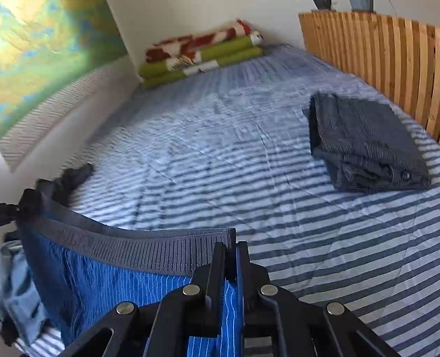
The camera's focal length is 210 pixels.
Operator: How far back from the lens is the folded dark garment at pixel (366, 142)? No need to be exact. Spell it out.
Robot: Eleven inches.
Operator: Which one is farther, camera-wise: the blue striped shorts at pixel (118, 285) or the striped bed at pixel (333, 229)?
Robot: The striped bed.
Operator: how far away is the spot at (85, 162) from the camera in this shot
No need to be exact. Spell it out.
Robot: Thirty-one inches.
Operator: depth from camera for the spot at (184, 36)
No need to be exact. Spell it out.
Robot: Fifty-nine inches.
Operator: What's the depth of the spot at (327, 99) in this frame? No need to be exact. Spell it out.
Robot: Fifteen inches.
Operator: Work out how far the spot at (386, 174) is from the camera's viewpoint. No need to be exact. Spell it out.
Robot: Ten inches.
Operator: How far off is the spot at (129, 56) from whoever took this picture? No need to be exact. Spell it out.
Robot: Sixty-two inches.
